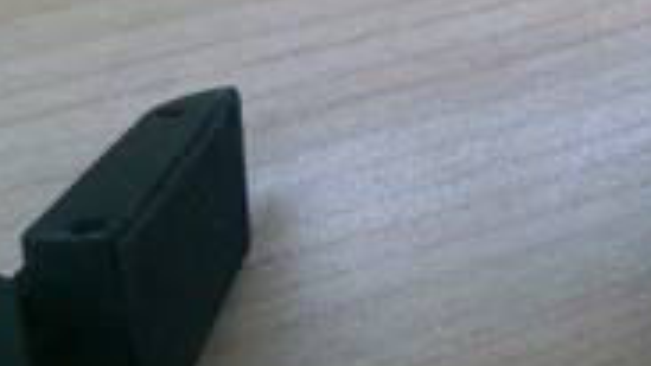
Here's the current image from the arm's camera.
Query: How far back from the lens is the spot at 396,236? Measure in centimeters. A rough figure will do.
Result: about 11 cm
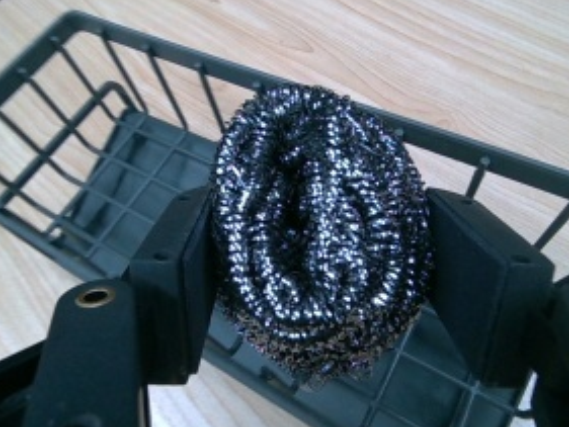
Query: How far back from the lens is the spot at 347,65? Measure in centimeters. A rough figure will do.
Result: about 29 cm
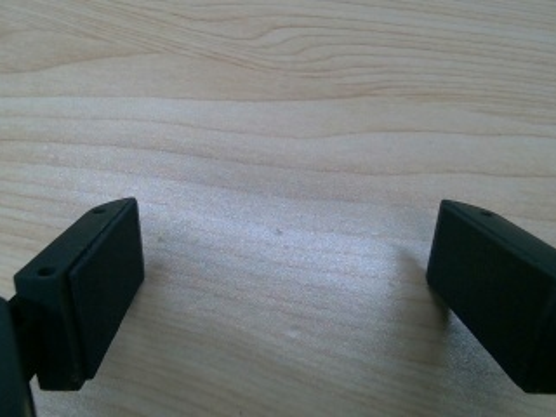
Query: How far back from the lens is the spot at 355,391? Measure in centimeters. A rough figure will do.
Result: about 9 cm
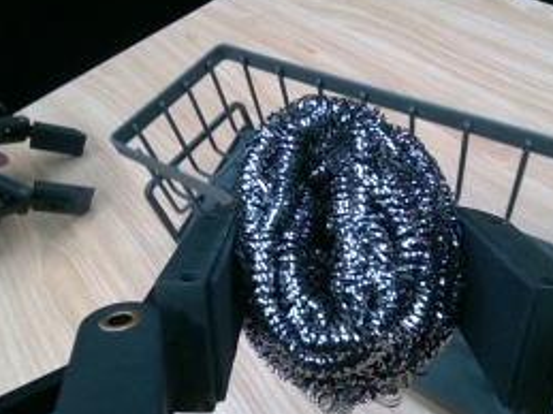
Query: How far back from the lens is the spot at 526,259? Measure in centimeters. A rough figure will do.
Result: about 8 cm
